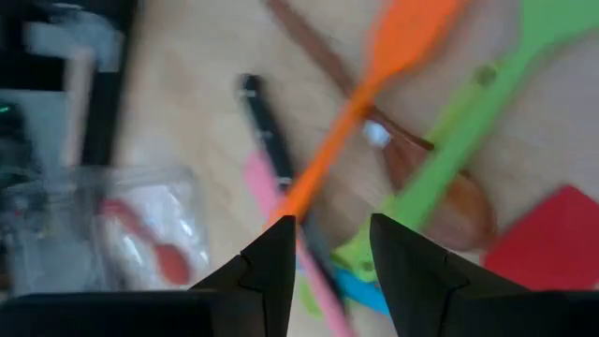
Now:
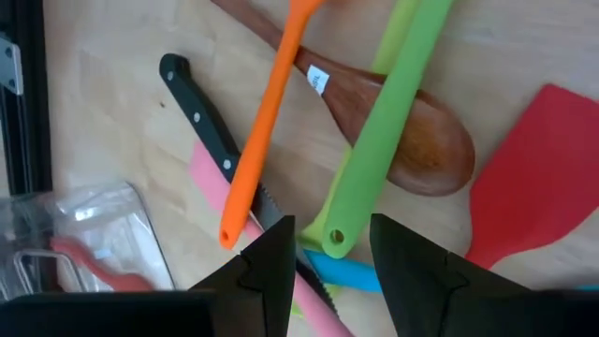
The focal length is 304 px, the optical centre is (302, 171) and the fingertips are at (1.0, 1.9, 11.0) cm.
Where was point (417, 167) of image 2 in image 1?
[446, 226]
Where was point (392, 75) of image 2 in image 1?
[442, 152]
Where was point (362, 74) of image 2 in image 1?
[416, 140]
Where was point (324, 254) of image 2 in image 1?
[352, 274]
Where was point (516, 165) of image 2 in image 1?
[527, 242]
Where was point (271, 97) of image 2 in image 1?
[335, 136]
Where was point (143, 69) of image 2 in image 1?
[221, 77]
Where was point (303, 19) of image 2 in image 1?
[377, 83]
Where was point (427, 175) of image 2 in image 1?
[452, 234]
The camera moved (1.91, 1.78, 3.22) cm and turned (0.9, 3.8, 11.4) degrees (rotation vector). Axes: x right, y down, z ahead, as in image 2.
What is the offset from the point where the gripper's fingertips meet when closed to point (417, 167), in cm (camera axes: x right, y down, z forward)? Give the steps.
Same point in image 1: (446, 226)
Lens distortion: small
With the camera's turn undone = (446, 226) rotated by (-0.9, -3.8, -11.4) degrees = (431, 202)
Shift in y = 202 - 167 = 35 px
Pixels from centre = 202 - 171 = 31 px
Depth = (focal length × move down - pixels from centre × move ahead) / shift = (304 × 1.78 - 31 × 3.22) / 35 = (541.12 - 99.82) / 35 = 441.3 / 35 = 12.6 cm
Right of the camera = (x - centre x) × depth / focal length = (417 - 302) × 12.6 / 304 = 4.8 cm
Down from the camera = (y - centre y) × depth / focal length = (167 - 171) × 12.6 / 304 = -0.2 cm
From the fingertips = (right, down, depth) - fingertips = (4.8, -0.2, 12.6) - (1.0, 1.9, 11.0) = (3.8, -2.1, 1.6) cm
Between the fingers? no
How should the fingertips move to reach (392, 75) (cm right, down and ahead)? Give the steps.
Same point in image 1: (442, 152)
Lens distortion: small
With the camera's turn undone = (442, 152) rotated by (-0.9, -3.8, -11.4) degrees = (412, 133)
Shift in y = 133 - 75 = 58 px
Pixels from centre = 133 - 171 = -38 px
Depth = (focal length × move down - pixels from centre × move ahead) / shift = (304 × 1.78 - (-38) × 3.22) / 58 = (541.12 - (-122.36)) / 58 = 663.48 / 58 = 11.4 cm
Right of the camera = (x - centre x) × depth / focal length = (392 - 302) × 11.4 / 304 = 3.4 cm
Down from the camera = (y - centre y) × depth / focal length = (75 - 171) × 11.4 / 304 = -3.6 cm
From the fingertips = (right, down, depth) - fingertips = (3.4, -3.6, 11.4) - (1.0, 1.9, 11.0) = (2.4, -5.5, 0.4) cm
Between the fingers? no
